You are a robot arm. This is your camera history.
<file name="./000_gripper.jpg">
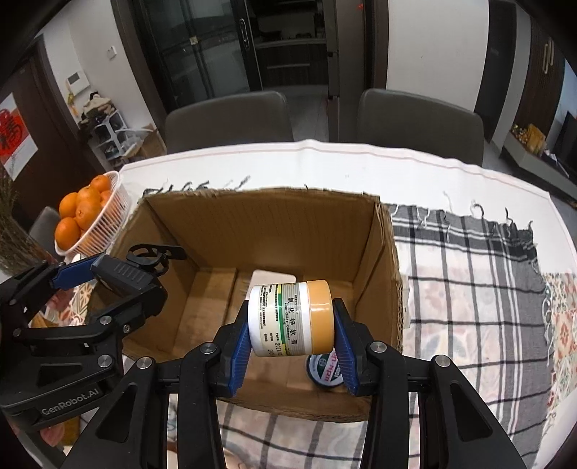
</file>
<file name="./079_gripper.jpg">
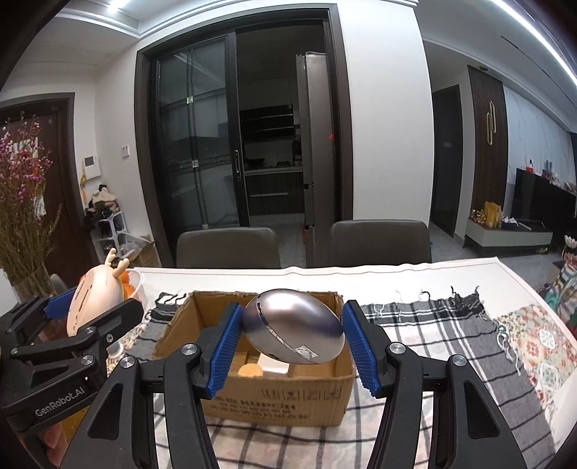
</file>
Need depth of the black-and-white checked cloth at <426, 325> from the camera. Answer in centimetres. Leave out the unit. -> 40.2
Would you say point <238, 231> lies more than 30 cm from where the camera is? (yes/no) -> Yes
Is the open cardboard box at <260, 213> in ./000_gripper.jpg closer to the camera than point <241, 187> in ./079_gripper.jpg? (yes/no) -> Yes
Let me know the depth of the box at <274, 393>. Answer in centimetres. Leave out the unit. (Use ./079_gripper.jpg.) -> 19.4
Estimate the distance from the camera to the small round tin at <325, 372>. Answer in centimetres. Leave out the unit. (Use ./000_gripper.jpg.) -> 19.6
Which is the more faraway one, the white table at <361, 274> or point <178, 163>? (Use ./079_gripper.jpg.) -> point <178, 163>
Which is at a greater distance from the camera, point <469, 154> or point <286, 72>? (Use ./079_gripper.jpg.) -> point <286, 72>
